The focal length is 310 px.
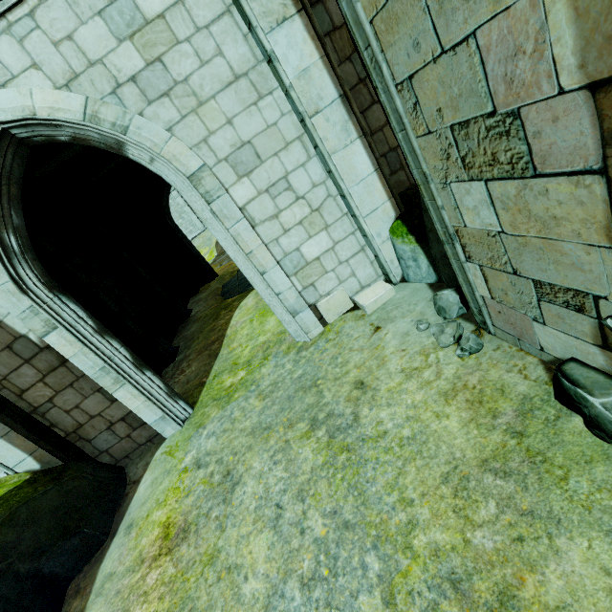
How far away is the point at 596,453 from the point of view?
6.89 ft

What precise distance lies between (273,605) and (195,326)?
9001 mm

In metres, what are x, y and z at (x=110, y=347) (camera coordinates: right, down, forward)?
(-3.18, 0.68, 4.97)

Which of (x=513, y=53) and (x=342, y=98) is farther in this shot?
(x=342, y=98)

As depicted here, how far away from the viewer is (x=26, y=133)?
12.7 feet

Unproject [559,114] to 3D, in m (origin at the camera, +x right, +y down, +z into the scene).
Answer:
(1.18, -0.89, 1.42)

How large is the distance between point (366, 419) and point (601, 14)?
3300mm

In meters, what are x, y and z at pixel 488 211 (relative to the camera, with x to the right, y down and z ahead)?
(1.33, -0.69, 2.24)

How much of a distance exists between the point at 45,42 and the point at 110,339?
390cm

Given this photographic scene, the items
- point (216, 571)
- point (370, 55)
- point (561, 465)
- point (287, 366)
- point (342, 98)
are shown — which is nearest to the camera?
point (561, 465)

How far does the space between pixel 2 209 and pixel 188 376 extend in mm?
4565

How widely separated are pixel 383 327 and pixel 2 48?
5776 mm

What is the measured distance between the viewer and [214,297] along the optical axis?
41.4 feet

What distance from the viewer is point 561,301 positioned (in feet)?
7.06

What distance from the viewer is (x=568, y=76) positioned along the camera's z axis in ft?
4.28

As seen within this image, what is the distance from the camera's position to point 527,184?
1807 mm

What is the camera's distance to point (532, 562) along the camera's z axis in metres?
1.87

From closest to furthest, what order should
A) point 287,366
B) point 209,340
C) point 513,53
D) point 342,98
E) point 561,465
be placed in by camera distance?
point 513,53 < point 561,465 < point 342,98 < point 287,366 < point 209,340

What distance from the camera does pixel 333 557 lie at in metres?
2.51

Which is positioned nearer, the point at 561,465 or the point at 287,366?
the point at 561,465

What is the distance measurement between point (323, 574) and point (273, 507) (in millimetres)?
880

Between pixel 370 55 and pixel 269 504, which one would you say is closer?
pixel 370 55

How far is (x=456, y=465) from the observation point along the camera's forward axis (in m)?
2.53
